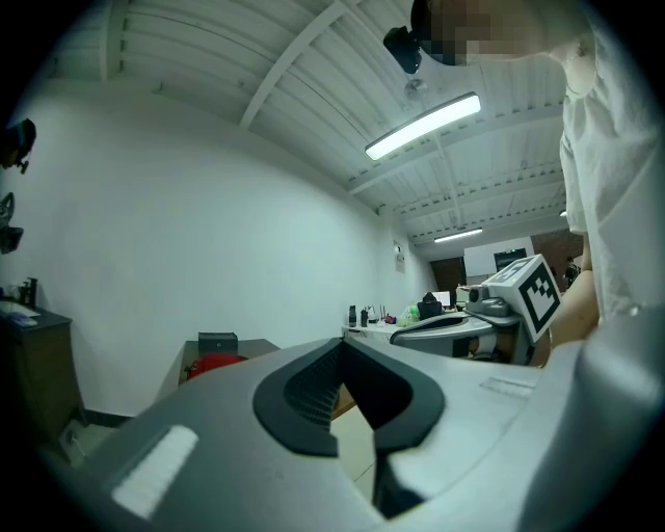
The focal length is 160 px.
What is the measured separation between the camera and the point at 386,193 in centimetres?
271.9

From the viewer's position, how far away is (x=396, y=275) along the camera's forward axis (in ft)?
9.208

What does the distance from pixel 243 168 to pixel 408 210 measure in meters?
3.273

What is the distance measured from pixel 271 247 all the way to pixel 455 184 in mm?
2996

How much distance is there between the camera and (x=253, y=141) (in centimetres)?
130.8

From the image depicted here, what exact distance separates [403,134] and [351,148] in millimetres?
767

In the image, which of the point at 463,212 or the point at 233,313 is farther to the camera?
the point at 463,212

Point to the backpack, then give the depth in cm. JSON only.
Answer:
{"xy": [215, 363], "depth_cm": 36.9}

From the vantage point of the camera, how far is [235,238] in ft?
3.736

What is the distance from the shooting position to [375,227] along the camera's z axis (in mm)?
2964

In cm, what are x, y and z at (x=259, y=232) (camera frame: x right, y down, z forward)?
(-68.0, -28.6, 129.4)

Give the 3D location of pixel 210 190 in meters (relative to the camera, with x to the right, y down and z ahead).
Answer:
(-1.025, -0.603, 1.009)

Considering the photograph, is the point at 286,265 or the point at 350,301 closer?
the point at 286,265

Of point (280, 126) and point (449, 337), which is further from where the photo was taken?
point (280, 126)

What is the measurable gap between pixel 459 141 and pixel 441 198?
5.393ft

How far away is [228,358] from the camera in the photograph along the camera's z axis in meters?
0.403

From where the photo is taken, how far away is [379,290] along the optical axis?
8.982 feet

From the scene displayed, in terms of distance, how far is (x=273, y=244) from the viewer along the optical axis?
4.540 ft
